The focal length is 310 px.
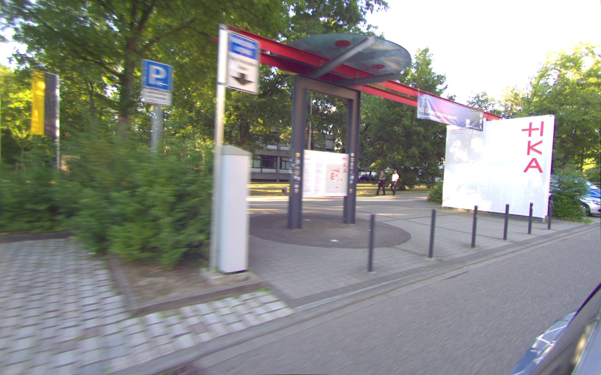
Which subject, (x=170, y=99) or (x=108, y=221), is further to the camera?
(x=170, y=99)

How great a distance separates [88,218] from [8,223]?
7.31 ft

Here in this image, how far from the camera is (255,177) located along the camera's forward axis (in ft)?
159

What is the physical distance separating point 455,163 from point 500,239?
7.40 metres

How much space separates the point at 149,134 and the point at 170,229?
35.6 meters

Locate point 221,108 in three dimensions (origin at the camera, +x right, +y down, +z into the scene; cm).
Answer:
(-102, -97, 418)

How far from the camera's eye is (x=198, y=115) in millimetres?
18501

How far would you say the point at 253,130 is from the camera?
57.4ft

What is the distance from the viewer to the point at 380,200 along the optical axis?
16610 mm

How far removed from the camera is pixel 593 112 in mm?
20371

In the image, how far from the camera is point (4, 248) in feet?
16.5

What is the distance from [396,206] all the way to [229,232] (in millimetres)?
9064

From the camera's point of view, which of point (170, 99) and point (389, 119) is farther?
point (389, 119)

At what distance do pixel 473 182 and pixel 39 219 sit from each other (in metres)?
15.1

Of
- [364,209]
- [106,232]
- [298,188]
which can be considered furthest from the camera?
[364,209]

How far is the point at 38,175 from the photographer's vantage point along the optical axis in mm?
6216

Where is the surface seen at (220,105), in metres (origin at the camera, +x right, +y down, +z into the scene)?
(-1.01, -1.00, 4.13)

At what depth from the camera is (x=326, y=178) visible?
870 centimetres

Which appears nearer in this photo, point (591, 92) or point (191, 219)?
point (191, 219)

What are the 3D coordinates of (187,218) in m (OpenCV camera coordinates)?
(-1.69, 0.51, 4.78)

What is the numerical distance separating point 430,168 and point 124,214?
90.0 feet

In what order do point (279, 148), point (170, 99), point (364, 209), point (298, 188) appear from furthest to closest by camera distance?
point (279, 148) → point (364, 209) → point (298, 188) → point (170, 99)

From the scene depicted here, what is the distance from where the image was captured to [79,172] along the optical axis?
6.23m
